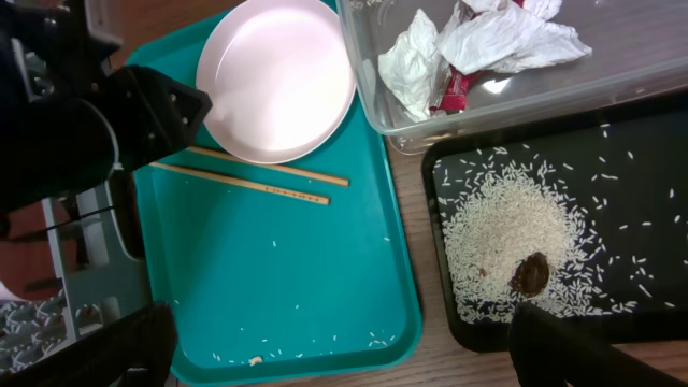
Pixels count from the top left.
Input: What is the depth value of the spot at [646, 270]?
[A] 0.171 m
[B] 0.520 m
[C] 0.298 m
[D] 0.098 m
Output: [C]
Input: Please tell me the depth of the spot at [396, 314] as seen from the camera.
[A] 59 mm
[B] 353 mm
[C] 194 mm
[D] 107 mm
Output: [B]
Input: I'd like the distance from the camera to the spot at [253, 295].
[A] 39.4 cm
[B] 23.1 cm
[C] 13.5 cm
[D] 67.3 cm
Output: [A]
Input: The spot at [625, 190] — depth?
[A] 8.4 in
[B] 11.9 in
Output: [B]
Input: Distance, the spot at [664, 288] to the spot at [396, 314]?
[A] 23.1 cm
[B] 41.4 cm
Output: [A]
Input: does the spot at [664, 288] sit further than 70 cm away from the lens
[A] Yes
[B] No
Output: [B]
